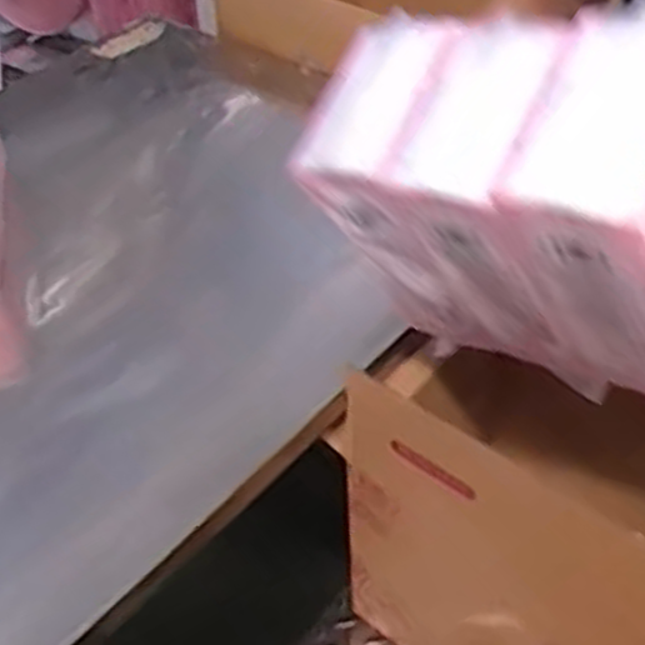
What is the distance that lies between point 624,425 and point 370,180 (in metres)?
0.470

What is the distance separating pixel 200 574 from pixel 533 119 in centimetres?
144.4

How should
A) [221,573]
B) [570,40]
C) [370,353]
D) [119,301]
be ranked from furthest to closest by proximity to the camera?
[221,573] → [119,301] → [370,353] → [570,40]

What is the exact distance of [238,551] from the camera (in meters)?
1.836

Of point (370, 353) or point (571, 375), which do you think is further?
point (370, 353)

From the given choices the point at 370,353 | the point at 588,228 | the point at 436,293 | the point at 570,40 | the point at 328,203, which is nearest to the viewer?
the point at 588,228

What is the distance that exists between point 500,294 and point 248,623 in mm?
1352

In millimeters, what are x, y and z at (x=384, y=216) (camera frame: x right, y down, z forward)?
(41, -71, 650)

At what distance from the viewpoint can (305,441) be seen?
32.58 inches

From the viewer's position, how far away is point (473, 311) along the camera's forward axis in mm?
733

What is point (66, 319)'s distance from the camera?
114.6cm

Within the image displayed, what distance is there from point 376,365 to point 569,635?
0.986 feet

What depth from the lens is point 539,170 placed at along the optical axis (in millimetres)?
555

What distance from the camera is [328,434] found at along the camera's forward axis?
852 millimetres

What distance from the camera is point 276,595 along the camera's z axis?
1852 millimetres

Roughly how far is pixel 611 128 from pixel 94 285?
0.726 m

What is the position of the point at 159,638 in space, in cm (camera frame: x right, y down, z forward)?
(-31.3, 60.7, 183.3)

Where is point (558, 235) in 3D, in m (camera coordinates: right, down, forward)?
(0.128, -0.047, 0.536)

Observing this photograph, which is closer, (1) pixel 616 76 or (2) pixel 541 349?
(1) pixel 616 76

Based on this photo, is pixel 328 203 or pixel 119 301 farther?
pixel 119 301

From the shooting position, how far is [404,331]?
891mm

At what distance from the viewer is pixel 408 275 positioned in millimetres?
715

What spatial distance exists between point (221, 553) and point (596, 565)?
1.249 m
